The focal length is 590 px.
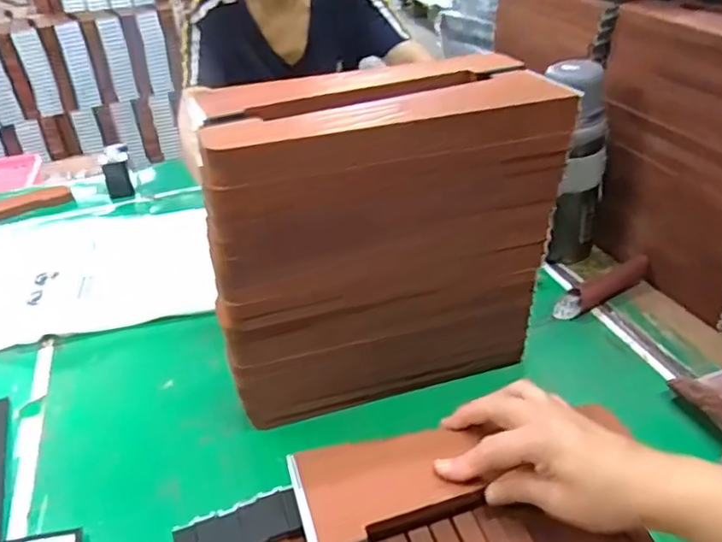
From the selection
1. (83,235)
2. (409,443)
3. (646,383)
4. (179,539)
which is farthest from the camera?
(83,235)

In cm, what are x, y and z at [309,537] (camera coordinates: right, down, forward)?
(-3.5, 17.9, 39.2)

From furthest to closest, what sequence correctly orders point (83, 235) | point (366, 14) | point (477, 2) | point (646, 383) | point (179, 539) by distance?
point (477, 2), point (366, 14), point (83, 235), point (646, 383), point (179, 539)

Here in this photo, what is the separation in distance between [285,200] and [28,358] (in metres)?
0.412

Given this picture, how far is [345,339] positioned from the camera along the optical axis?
574 millimetres

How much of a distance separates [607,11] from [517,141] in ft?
1.105

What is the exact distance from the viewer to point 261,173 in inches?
18.43

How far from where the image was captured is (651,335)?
674mm

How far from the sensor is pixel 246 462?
545mm

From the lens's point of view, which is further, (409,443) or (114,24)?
(114,24)

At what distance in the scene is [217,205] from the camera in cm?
45.6

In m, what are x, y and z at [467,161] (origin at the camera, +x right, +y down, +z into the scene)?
(0.095, -0.098, 0.526)

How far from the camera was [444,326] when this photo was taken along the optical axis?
1.960 ft

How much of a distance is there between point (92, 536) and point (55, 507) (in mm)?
52

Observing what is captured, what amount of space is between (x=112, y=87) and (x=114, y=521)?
208.2 centimetres

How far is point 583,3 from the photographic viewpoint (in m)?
0.731

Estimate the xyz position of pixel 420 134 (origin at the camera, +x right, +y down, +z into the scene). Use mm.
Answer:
(52, -119, 513)

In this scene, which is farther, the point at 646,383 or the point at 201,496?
the point at 646,383

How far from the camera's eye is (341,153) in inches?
19.84

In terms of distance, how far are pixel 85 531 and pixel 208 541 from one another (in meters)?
0.162

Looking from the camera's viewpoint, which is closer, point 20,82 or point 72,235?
point 72,235

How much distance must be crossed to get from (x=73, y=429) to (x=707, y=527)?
1.812ft

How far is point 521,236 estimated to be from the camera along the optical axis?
0.552m
